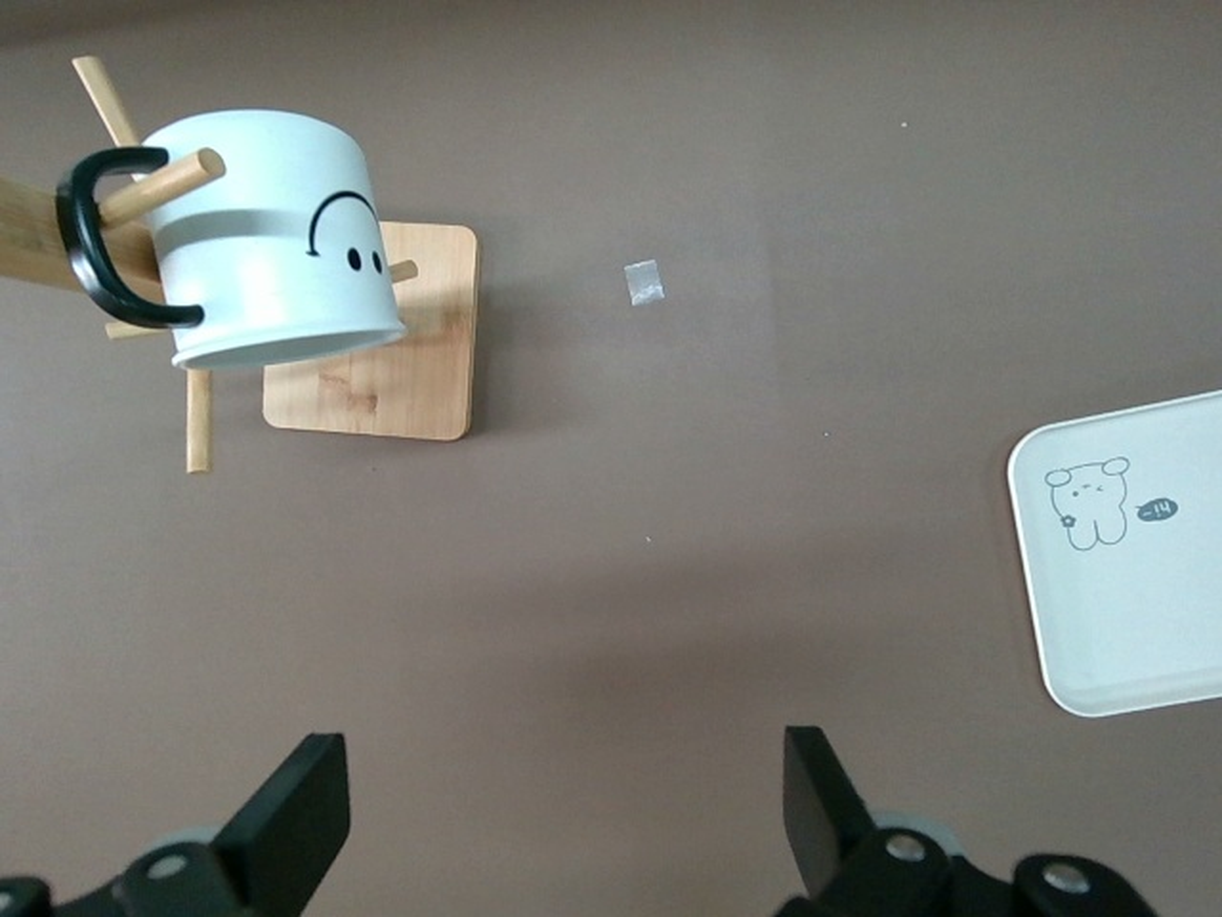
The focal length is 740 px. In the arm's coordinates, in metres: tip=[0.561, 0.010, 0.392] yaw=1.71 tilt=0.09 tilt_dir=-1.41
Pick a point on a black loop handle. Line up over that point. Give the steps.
Black loop handle: pixel (90, 262)
Going straight down, the gripper lands at: (650, 502)
Offset right in the image ~ -0.159 m
Offset up in the image ~ 0.123 m
Image right, in the arm's axes = (cos(yaw), sin(yaw)) = (cos(1.71), sin(1.71)) = (-0.139, 0.990)
Image up, in the arm's axes = (-sin(yaw), cos(yaw)) = (-0.990, -0.139)
Move = offset right * image right + offset up * image up = -0.159 * (-0.139, 0.990) + 0.123 * (-0.990, -0.139) = (-0.100, -0.175) m
Goal = tip + move = (0.561, 0.010) + (-0.100, -0.175) = (0.461, -0.165) m
Distance to move = sqrt((-0.100)**2 + (-0.175)**2) = 0.202 m
Lined up already (within 0.02 m)? 0.202 >= 0.02, so no
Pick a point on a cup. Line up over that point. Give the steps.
Cup: pixel (273, 253)
Going straight down, the gripper lands at: (650, 502)
Offset right in the image ~ -0.116 m
Offset up in the image ~ 0.130 m
Image right, in the arm's axes = (cos(yaw), sin(yaw)) = (cos(1.71), sin(1.71)) = (-0.139, 0.990)
Image up, in the arm's axes = (-sin(yaw), cos(yaw)) = (-0.990, -0.139)
Move = offset right * image right + offset up * image up = -0.116 * (-0.139, 0.990) + 0.130 * (-0.990, -0.139) = (-0.113, -0.133) m
Goal = tip + move = (0.561, 0.010) + (-0.113, -0.133) = (0.448, -0.123) m
Distance to move = sqrt((-0.113)**2 + (-0.133)**2) = 0.175 m
Lined up already (within 0.02 m)? 0.175 >= 0.02, so no
